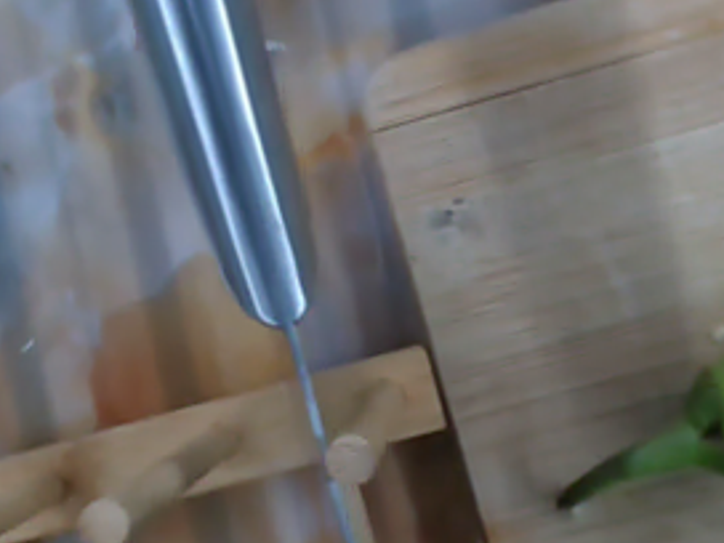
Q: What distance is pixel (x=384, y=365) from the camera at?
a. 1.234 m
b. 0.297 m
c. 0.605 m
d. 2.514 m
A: b
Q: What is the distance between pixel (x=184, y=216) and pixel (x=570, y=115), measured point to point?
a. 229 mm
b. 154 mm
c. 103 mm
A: c
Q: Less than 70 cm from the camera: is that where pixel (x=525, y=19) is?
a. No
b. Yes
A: b
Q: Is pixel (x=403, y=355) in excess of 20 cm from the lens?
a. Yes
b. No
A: a
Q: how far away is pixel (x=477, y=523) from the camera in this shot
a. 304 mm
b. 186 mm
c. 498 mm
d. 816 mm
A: a
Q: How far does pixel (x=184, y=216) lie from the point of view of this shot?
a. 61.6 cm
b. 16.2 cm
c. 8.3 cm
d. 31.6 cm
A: d
